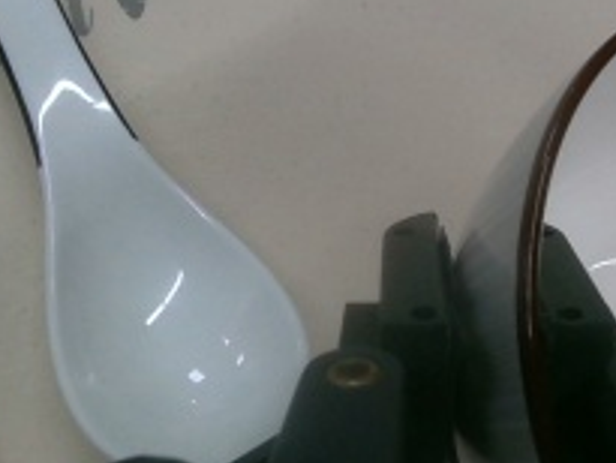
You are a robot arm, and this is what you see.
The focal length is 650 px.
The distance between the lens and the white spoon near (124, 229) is 14.1cm.
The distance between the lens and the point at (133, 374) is 13.3cm.
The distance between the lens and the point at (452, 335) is 7.9cm.
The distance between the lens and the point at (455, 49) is 18.3cm.
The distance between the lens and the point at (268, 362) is 14.2cm.
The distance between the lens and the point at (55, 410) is 12.9cm.
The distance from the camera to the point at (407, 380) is 7.6cm.
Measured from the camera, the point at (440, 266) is 9.0cm away.
